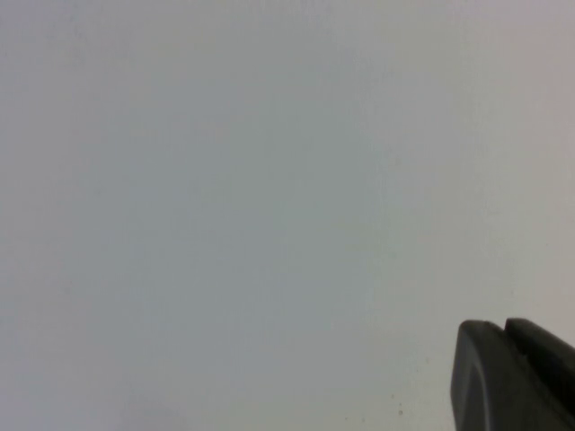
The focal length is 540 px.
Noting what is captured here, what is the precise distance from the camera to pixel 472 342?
0.103 meters

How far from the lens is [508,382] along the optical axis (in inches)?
3.31

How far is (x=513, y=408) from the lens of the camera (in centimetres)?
7.8

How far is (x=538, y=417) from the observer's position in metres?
0.075

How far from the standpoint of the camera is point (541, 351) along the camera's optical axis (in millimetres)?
94

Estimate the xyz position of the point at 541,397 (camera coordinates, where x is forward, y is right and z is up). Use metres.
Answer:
(0.080, 0.038, -0.026)

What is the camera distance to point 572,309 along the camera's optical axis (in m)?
0.541

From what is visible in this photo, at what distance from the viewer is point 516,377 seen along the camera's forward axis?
86 mm

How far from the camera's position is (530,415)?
0.076m

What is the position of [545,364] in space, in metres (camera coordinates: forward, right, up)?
(0.091, 0.044, -0.023)

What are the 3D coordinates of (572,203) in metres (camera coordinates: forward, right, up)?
(0.526, 0.278, 0.019)

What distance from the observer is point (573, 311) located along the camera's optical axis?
0.541 meters
